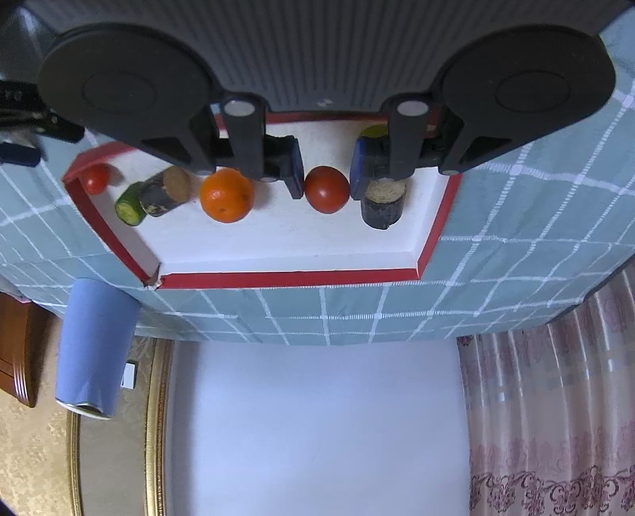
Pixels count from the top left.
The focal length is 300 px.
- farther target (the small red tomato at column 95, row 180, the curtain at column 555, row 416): curtain
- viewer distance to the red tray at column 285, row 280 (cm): 31.3
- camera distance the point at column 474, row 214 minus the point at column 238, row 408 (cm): -67.5
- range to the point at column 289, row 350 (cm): 108.5
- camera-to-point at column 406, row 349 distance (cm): 117.5
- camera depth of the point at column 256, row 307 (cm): 45.6
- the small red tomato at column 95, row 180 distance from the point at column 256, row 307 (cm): 31.6
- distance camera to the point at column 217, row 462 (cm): 81.2
